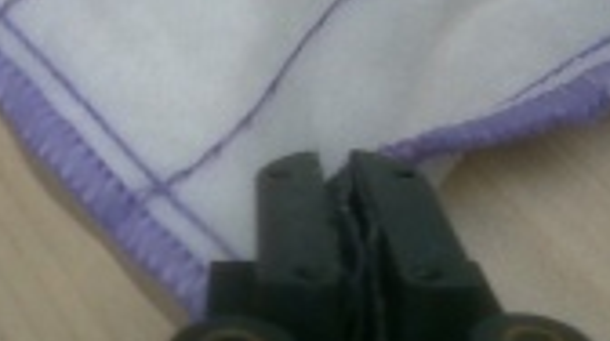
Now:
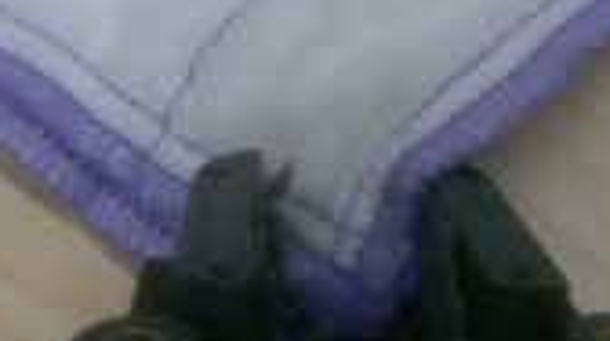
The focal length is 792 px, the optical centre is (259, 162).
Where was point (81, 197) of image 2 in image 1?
moved
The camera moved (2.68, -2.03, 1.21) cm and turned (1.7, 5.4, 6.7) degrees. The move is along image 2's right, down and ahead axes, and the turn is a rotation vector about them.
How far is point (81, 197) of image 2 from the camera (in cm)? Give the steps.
Match in image 1: it moved, so can't triangulate
Depth ~ 11.4 cm
